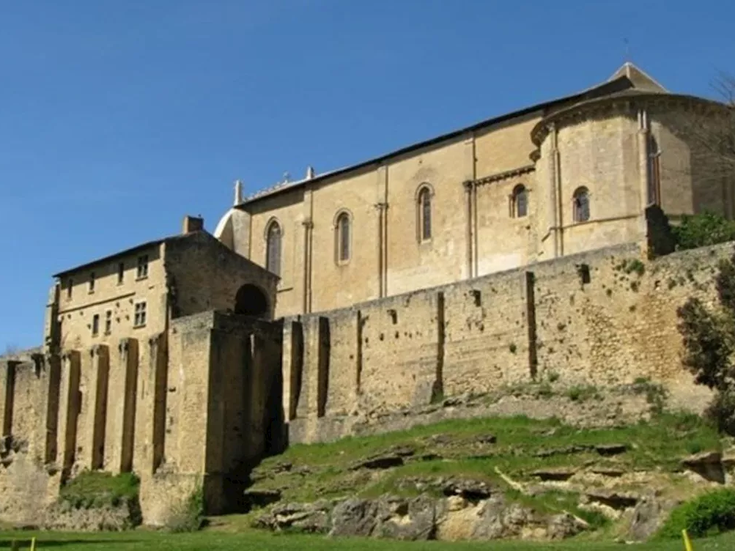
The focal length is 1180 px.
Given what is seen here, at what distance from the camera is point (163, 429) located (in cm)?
4787

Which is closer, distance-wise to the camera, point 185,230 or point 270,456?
point 270,456

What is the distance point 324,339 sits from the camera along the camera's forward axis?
45.6 metres

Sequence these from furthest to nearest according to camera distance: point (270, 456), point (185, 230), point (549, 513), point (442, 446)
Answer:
point (185, 230)
point (270, 456)
point (442, 446)
point (549, 513)

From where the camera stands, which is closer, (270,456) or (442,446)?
(442,446)

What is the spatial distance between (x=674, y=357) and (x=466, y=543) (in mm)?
9089

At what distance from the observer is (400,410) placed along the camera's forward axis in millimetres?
41572

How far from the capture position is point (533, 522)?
30835 mm

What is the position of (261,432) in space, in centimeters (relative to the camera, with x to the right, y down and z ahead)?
(-416, 615, 4604)

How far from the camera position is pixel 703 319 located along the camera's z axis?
32.1 meters

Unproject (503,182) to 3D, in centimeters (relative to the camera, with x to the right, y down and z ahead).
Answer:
(654, -451, 5708)

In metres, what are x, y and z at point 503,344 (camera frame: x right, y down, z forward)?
(4.48, 2.29, 39.12)

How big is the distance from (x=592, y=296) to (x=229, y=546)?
48.4 ft

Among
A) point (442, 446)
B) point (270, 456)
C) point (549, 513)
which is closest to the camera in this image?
point (549, 513)

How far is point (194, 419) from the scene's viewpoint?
4526 cm

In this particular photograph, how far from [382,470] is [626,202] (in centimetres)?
1701

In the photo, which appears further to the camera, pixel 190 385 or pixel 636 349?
pixel 190 385

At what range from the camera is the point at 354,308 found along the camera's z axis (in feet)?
147

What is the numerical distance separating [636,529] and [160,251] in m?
28.6

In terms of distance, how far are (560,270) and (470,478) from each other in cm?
812

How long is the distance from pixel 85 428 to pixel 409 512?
24782 millimetres

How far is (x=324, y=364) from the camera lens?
45.4 meters

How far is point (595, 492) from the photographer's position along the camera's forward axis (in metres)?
31.0
